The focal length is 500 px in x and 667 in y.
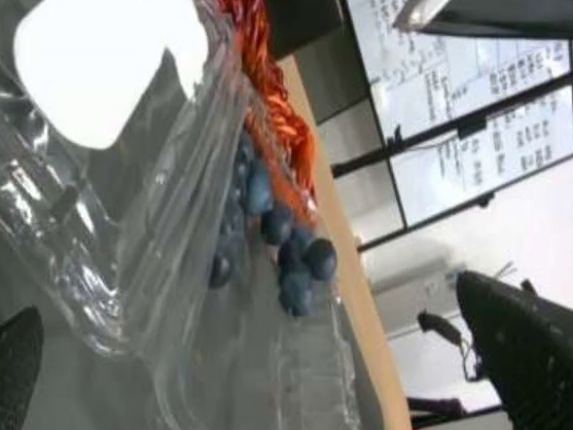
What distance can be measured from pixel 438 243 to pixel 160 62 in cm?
308.3

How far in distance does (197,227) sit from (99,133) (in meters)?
0.049

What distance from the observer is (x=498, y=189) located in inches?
112.33

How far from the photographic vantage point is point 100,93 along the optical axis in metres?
0.148

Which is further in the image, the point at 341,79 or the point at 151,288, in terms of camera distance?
the point at 341,79

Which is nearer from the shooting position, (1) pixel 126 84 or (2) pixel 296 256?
(1) pixel 126 84

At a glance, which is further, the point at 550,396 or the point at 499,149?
the point at 499,149

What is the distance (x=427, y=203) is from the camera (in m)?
2.884

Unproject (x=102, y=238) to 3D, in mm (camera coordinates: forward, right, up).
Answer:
(136, -52, -5)

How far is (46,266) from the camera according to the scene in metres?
0.124

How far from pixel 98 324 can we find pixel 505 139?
9.379ft

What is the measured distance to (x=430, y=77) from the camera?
8.363 ft

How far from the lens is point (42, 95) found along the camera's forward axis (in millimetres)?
132

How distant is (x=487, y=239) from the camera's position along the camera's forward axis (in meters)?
3.084

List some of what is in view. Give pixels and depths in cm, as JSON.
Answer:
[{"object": "lid", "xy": [50, 124], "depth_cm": 13.7}, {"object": "matt white label", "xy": [108, 33], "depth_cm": 16.1}]

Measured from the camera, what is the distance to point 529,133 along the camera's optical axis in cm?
272.5

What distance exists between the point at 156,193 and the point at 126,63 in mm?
35

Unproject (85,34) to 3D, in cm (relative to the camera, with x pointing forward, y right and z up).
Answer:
(15.0, -6.2, 4.2)
